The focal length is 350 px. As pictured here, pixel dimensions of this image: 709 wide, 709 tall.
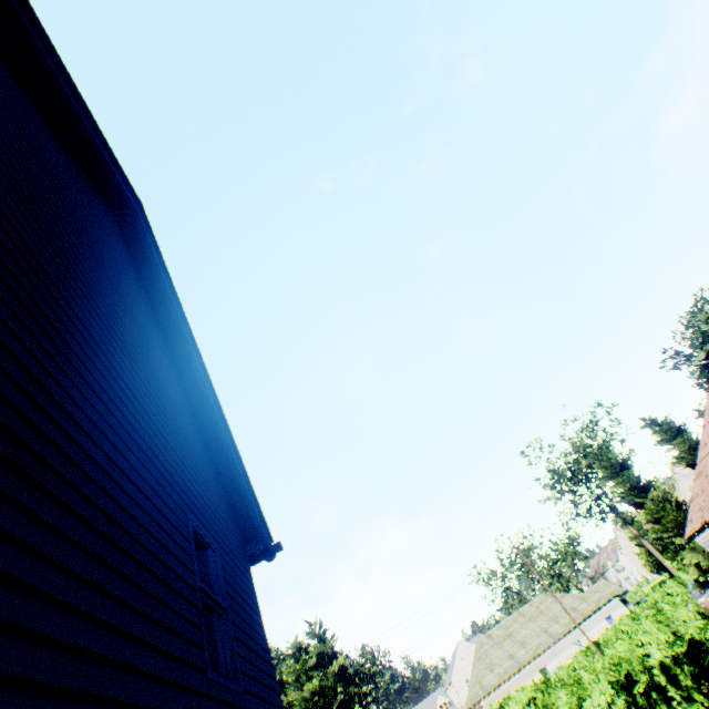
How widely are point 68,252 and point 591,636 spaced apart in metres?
56.8

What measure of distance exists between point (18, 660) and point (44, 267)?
2696 millimetres

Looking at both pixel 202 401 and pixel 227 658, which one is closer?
pixel 227 658

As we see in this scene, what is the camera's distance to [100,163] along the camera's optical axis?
538 cm

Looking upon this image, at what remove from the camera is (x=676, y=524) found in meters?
22.6

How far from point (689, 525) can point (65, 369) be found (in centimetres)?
2957

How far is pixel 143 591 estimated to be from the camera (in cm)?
249

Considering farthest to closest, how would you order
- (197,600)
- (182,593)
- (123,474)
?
(197,600) > (182,593) > (123,474)

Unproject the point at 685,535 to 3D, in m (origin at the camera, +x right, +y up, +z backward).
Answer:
(19.24, -10.54, -20.62)

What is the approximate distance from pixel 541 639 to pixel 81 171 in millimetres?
55624

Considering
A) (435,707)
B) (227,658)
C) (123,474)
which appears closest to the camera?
(123,474)

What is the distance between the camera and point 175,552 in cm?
331

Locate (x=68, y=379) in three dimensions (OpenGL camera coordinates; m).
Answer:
(-2.07, -0.18, -2.57)

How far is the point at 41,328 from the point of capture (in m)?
2.47

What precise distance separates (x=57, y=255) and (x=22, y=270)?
82cm

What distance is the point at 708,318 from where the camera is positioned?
26203 mm

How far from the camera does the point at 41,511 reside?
181cm

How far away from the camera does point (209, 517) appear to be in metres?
4.96

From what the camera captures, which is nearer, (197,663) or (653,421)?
(197,663)

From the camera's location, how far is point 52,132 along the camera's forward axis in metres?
4.51

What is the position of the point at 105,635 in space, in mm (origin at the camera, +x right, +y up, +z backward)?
(-1355, -1530, -1932)

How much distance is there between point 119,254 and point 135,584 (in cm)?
496

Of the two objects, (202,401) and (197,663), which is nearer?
(197,663)
